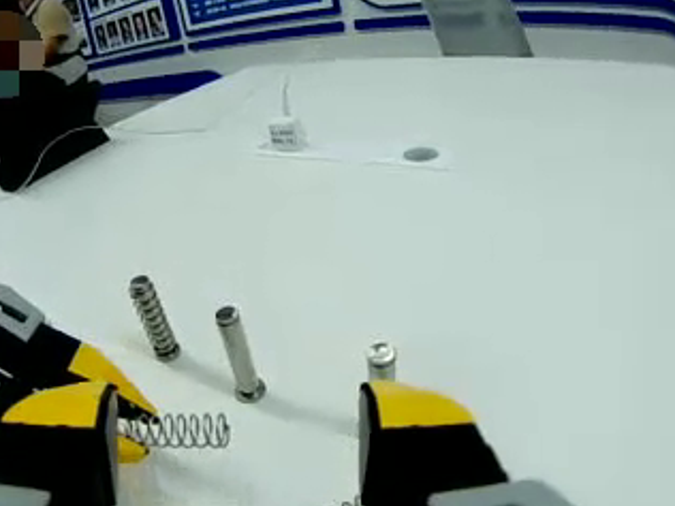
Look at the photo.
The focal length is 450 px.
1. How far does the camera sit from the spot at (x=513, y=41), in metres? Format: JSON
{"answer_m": 1.353}
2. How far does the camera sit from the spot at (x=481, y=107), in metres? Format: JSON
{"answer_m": 0.606}
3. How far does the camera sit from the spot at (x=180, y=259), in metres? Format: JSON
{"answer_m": 0.364}
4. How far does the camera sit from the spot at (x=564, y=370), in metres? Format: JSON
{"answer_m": 0.220}
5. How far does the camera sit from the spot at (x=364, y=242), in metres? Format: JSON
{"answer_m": 0.358}
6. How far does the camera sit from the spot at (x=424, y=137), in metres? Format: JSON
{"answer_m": 0.537}
